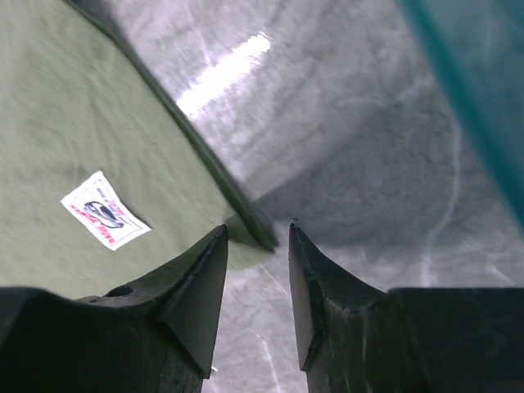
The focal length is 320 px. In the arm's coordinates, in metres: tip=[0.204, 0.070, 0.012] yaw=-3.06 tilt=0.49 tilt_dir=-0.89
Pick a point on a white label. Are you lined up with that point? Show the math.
White label: pixel (95, 205)
Going straight down, the gripper lands at: (261, 227)
Gap right in the picture ~ -0.098 m
Gap up in the picture ~ -0.003 m
Picture right, in the arm's axes = (cos(yaw), sin(yaw)) = (cos(-3.06), sin(-3.06)) = (-0.997, -0.082)
Picture up, in the arm's axes = (-sin(yaw), cos(yaw)) = (0.082, -0.997)
Move = gap right * picture right + gap up * picture up = -0.098 * (-0.997, -0.082) + (-0.003) * (0.082, -0.997) = (0.097, 0.011) m
New position = tip + move = (0.204, 0.070) + (0.097, 0.011) = (0.301, 0.081) m
Distance to move = sqrt(0.097**2 + 0.011**2) = 0.098 m
Lined up (within 0.02 m)? 0.098 >= 0.02, so no
